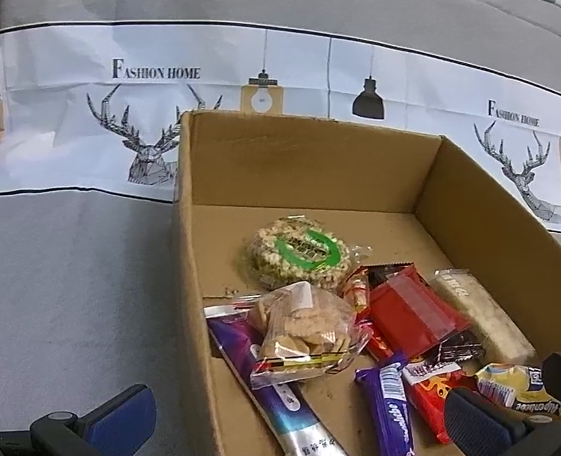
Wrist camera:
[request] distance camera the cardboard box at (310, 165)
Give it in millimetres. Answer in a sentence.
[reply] The range from the camera to the cardboard box at (310, 165) is 446 mm.
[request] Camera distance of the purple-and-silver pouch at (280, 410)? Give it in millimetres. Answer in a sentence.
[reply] The estimated depth of the purple-and-silver pouch at (280, 410) from the camera is 253 mm.
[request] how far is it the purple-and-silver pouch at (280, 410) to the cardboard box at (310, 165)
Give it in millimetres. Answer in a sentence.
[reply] The real-world distance between the purple-and-silver pouch at (280, 410) and the cardboard box at (310, 165) is approximately 261 mm.
